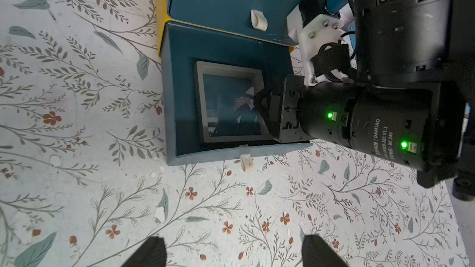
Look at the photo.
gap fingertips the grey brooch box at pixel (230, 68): 24.6 cm
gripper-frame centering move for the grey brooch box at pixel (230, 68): left by 1.3 cm, up by 2.4 cm
